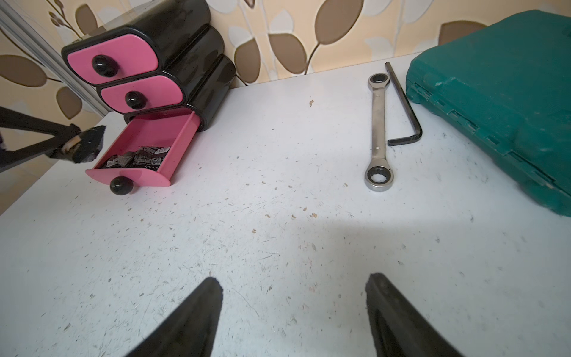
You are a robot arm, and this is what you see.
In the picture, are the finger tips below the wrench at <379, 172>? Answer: Yes.
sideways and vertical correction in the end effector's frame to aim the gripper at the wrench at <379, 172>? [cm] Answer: Right 11.3 centimeters, down 2.4 centimeters.
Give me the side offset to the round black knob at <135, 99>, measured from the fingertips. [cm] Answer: Left 28.2 centimeters.
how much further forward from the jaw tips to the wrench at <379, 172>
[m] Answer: ~0.168 meters.
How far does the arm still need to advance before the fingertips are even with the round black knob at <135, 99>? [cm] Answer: ~31.4 centimeters.
